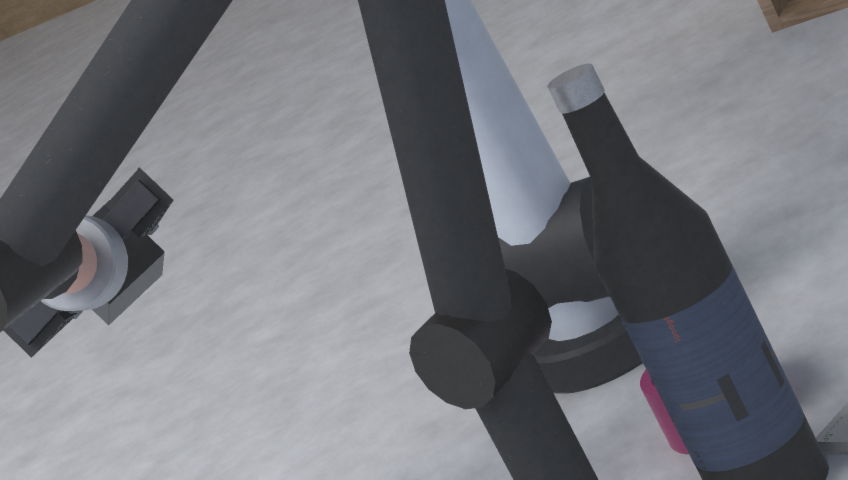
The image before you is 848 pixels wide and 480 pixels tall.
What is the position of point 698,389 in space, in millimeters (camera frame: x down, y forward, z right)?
(91, 1274, 167)

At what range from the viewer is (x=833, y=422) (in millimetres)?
1352

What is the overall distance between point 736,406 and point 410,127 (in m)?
0.275

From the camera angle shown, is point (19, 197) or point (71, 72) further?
point (71, 72)

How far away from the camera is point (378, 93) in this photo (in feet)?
9.431

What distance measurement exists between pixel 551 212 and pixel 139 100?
0.497m

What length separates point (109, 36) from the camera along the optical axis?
1.167 m

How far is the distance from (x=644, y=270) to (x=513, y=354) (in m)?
0.093

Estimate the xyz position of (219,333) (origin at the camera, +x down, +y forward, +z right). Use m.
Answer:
(0.099, 2.214, -0.216)

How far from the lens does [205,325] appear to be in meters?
2.265

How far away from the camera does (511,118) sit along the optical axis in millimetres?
1566

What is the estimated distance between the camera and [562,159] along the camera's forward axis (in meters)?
2.189

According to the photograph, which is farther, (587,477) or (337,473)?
(337,473)

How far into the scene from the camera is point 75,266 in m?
1.251

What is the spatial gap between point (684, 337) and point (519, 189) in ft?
1.123

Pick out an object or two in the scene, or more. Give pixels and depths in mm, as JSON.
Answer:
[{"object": "bottle", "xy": [685, 306], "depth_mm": 1255}]

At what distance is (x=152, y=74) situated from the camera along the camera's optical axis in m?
1.159
